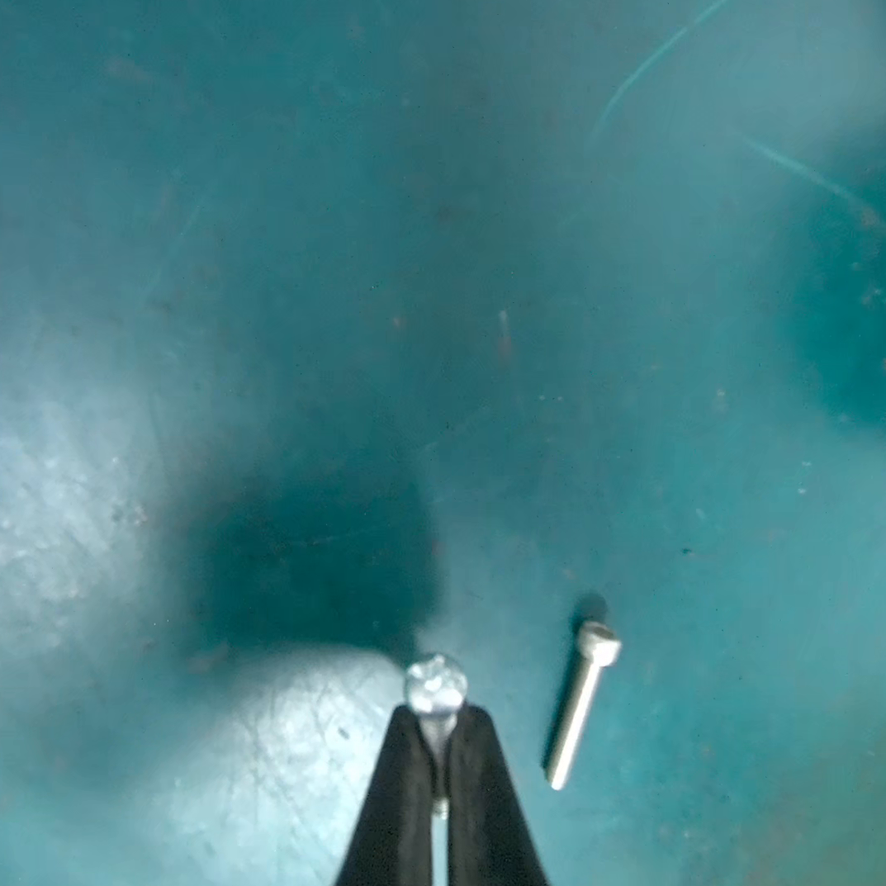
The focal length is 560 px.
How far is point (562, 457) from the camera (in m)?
0.109
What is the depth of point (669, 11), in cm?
10.0
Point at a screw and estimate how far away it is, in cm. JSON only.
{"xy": [597, 640], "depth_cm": 11.5}
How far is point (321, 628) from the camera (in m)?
0.100
